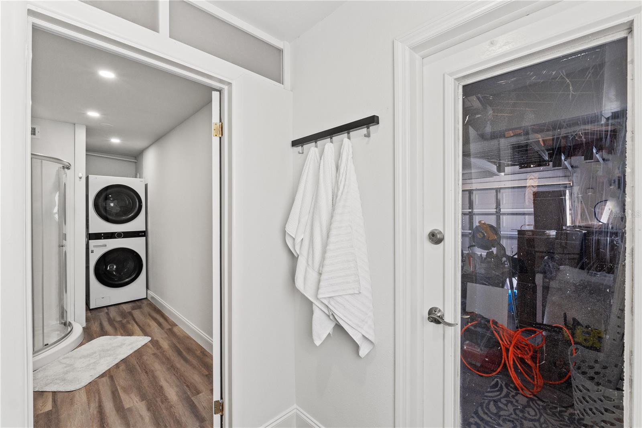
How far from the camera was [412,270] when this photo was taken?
1.31m

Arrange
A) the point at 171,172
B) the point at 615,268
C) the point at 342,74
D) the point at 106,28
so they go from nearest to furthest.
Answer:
the point at 615,268 → the point at 106,28 → the point at 342,74 → the point at 171,172

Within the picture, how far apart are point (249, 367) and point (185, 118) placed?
2.68m

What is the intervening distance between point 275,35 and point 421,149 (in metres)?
1.13

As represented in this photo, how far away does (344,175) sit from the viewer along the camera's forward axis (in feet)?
4.67

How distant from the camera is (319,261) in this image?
1.47 m

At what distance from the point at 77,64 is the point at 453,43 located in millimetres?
2388

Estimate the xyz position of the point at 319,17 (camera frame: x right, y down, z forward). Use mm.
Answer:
(-5, -1047, 1612)

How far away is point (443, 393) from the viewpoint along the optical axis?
127 centimetres

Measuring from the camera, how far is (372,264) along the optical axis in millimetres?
1408

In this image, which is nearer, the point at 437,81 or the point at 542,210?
the point at 542,210

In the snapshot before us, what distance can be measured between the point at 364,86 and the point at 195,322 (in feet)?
9.09

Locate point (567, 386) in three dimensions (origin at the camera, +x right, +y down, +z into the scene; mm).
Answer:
(820, 571, 1007)

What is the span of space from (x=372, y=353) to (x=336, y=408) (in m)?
0.43

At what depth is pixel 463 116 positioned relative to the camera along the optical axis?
1.23 m

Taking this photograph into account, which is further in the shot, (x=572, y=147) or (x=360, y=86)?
(x=360, y=86)

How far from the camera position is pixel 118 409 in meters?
2.01

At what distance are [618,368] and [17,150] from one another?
77.1 inches

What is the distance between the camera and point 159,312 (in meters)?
3.89

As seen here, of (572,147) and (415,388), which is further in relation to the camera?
(415,388)

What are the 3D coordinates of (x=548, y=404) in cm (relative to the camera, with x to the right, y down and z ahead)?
(78, 66, 104)

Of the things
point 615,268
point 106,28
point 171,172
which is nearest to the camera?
point 615,268

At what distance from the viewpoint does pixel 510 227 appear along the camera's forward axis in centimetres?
112
